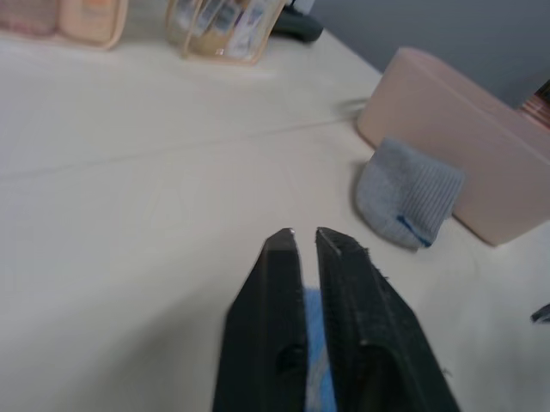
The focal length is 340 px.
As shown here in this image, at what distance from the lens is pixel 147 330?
0.483 feet

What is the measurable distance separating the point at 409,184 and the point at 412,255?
0.068 meters

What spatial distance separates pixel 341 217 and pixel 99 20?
0.829 feet

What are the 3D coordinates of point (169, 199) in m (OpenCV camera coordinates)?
(-0.065, -0.003, 0.210)

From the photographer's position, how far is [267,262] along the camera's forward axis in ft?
0.246

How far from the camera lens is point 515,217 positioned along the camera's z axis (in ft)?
1.098

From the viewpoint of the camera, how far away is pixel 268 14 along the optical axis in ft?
1.227

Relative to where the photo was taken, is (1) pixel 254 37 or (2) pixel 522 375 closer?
(2) pixel 522 375

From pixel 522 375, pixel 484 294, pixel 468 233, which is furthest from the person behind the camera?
pixel 468 233

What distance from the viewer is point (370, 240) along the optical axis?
0.266 metres

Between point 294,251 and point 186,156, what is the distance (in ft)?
0.613

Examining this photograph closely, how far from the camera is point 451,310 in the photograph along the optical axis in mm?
246

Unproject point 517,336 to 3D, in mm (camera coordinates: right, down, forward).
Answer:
(186, 101, 256)

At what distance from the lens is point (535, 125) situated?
0.425m

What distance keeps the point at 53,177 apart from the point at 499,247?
404mm

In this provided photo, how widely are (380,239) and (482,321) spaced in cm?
9.5

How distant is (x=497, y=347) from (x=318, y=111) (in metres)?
0.291

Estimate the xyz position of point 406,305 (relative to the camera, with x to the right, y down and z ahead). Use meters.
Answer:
(0.027, 0.020, 0.068)

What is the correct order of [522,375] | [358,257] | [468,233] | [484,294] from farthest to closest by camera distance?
[468,233] > [484,294] > [522,375] > [358,257]

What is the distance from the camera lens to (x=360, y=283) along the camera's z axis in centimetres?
6.9

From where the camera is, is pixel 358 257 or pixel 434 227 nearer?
pixel 358 257

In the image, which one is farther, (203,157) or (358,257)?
(203,157)

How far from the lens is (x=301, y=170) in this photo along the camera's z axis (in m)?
0.293
